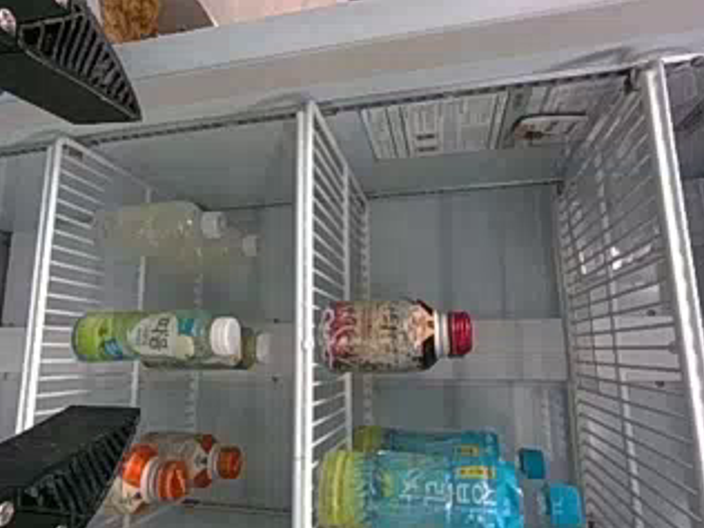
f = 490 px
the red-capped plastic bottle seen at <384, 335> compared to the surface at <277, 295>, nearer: the red-capped plastic bottle seen at <384, 335>
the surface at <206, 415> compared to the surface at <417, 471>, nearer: the surface at <417, 471>
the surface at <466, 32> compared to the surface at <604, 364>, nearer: the surface at <466, 32>
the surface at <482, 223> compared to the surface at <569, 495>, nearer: the surface at <569, 495>
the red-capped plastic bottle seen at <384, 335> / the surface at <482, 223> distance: 37.0 cm
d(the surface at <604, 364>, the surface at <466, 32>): 39.6 cm
